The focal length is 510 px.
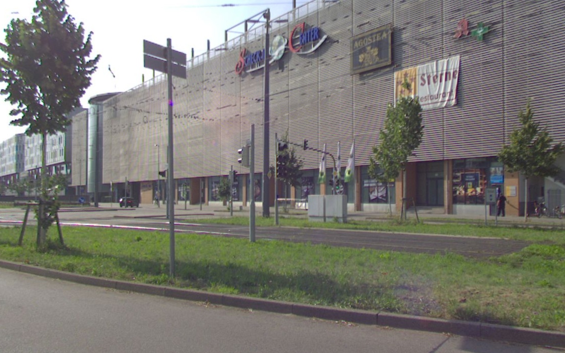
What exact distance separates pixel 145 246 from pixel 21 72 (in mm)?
5134

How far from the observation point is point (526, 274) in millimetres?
8657

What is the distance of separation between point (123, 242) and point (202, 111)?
6495 centimetres

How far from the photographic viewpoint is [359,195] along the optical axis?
52.3 metres

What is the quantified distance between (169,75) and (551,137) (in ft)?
95.8

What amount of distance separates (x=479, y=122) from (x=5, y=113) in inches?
1491

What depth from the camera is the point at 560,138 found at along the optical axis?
36.5m

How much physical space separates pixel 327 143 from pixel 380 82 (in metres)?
9.40

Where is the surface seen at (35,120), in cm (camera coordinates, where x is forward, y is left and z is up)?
(1160, 579, 126)

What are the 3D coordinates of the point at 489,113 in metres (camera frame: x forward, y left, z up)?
(40.67, -16.23, 4.79)

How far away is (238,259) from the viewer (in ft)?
33.4

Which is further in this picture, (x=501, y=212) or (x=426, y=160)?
(x=426, y=160)

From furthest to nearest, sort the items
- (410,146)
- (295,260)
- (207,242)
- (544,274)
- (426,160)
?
(426,160) → (410,146) → (207,242) → (295,260) → (544,274)

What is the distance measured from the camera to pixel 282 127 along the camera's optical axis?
2453 inches

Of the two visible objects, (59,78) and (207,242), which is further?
(207,242)

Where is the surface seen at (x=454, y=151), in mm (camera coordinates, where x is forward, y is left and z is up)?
(43068, -14313, 2040)

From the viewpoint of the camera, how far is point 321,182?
5324 centimetres

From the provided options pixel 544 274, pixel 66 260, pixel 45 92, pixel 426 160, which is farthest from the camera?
pixel 426 160

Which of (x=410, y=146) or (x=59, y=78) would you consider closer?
(x=59, y=78)

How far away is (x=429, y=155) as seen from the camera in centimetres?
4503

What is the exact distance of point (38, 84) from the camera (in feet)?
37.9

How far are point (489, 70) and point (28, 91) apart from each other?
3771 centimetres

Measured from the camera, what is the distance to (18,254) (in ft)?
34.4
